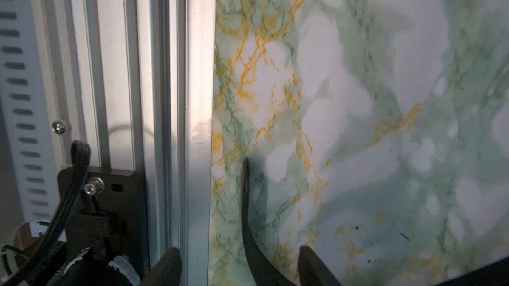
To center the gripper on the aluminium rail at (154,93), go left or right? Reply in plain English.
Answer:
Confirmed: left.
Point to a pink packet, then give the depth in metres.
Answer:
I don't see any pink packet in this image.
